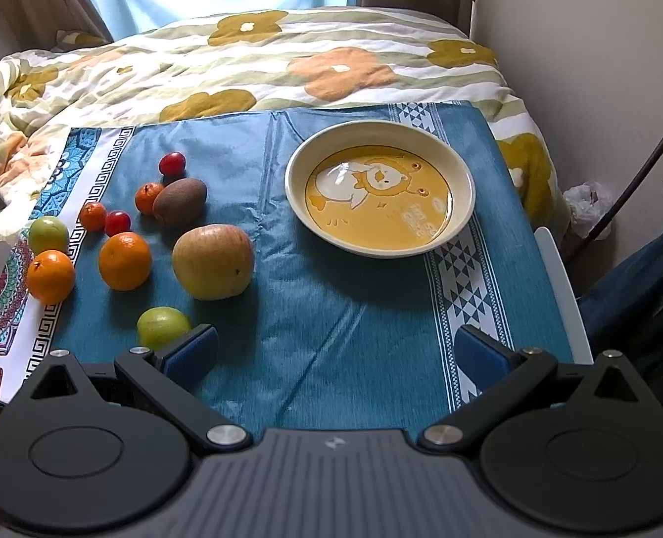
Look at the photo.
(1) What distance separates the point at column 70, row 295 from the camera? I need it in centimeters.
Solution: 33.1
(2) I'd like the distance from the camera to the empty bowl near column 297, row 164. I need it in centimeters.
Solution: 38.6
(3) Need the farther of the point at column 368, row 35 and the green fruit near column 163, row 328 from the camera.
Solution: point at column 368, row 35
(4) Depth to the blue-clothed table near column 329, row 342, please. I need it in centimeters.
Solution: 30.9
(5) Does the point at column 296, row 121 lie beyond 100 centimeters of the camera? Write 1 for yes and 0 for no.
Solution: 0
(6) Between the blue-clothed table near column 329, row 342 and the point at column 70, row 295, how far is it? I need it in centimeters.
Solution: 28.7
